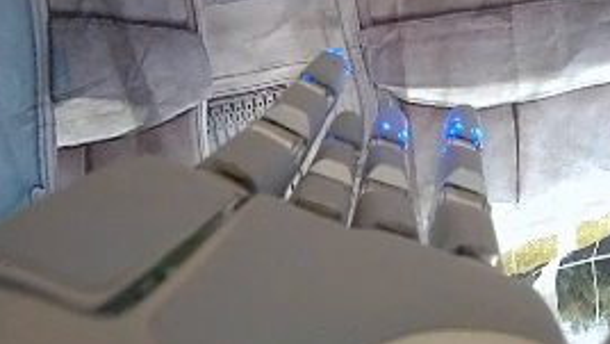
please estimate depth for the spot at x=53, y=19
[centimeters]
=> 67.0 cm
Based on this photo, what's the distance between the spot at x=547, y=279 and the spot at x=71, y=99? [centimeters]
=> 73.4 cm
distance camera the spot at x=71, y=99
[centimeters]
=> 69.2 cm
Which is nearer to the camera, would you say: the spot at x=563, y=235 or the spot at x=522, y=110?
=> the spot at x=522, y=110
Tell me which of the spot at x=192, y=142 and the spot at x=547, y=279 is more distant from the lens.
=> the spot at x=547, y=279
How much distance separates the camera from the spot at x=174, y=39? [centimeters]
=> 65.7 cm
